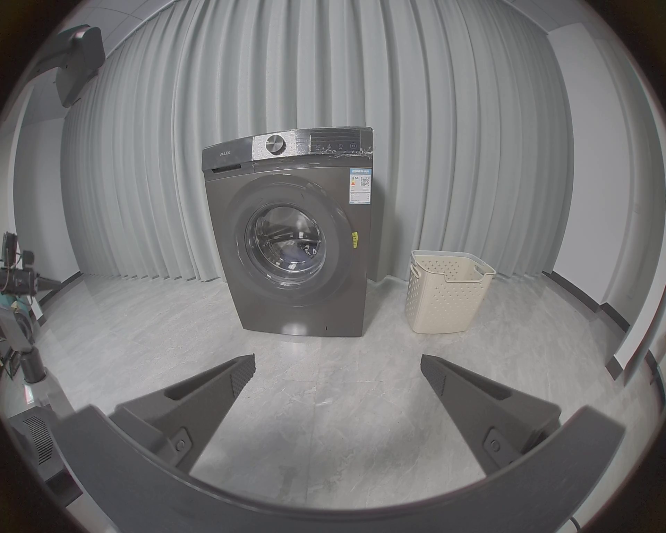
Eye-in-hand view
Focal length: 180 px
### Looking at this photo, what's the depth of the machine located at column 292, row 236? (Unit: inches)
It's about 29.2 inches away.

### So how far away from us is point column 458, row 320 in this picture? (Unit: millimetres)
It's 747 millimetres away.

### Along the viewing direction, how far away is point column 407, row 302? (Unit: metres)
Looks like 0.924 metres.

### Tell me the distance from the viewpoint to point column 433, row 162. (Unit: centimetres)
I'd estimate 93.0 centimetres.

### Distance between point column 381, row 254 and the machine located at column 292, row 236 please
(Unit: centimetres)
65.0 centimetres

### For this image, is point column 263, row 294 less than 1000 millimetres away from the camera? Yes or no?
yes

